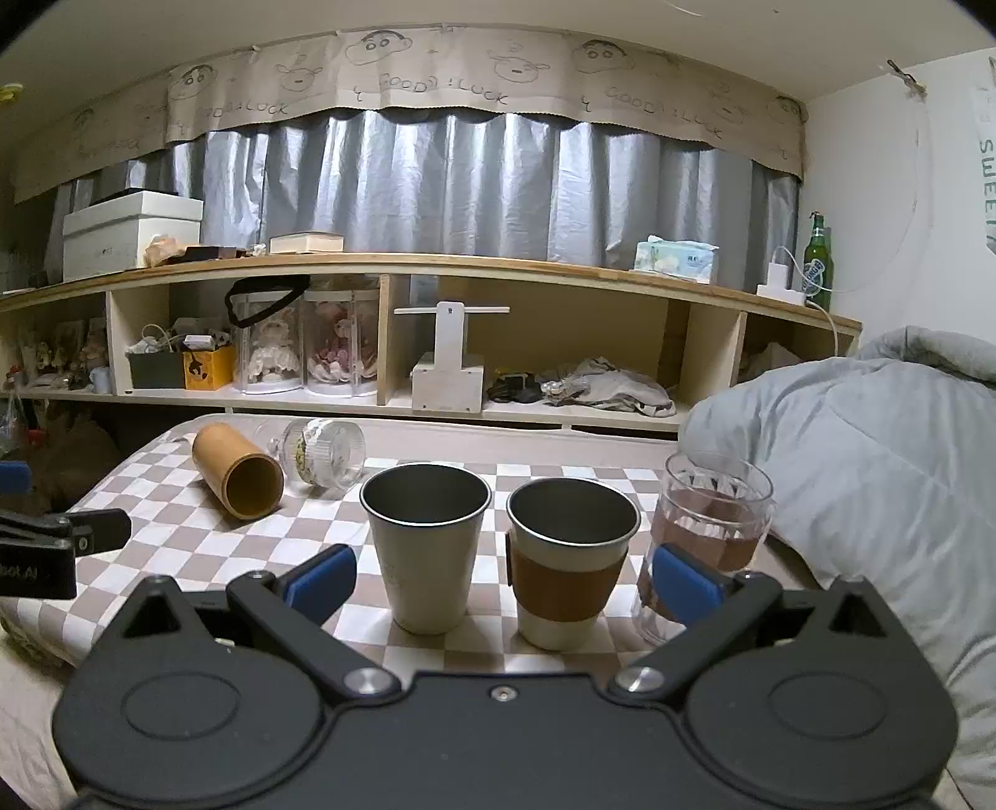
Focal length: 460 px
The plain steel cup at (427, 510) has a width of 6.5 centimetres.
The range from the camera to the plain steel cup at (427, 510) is 32.3 centimetres.
